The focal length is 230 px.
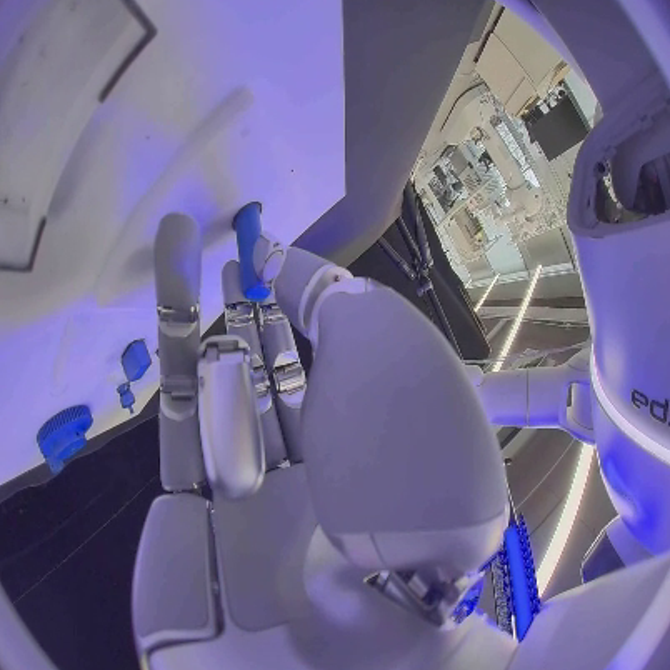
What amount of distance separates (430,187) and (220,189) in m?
3.447

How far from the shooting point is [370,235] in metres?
0.514

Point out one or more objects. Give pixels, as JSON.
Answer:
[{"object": "small blue peg", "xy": [250, 247]}]

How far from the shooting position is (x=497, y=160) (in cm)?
185.9

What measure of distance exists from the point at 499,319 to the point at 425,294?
3829 mm

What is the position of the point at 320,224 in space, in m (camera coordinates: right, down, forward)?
(-0.016, -0.100, 0.241)

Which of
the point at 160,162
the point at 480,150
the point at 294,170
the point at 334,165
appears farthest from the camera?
the point at 480,150

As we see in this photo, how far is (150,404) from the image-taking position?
0.917ft

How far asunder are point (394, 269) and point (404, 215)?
14.3 cm

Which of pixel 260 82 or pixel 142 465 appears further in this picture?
pixel 142 465

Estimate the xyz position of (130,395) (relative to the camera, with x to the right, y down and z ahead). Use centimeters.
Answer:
(-17.7, 4.4, 14.4)

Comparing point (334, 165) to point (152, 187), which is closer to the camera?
point (152, 187)

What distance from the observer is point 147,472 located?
0.595 m

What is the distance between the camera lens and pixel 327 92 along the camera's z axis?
0.092 m

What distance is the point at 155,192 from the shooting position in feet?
0.213

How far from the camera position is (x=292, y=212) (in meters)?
0.173

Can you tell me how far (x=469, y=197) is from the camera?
2.536m

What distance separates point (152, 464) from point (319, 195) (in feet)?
3.109
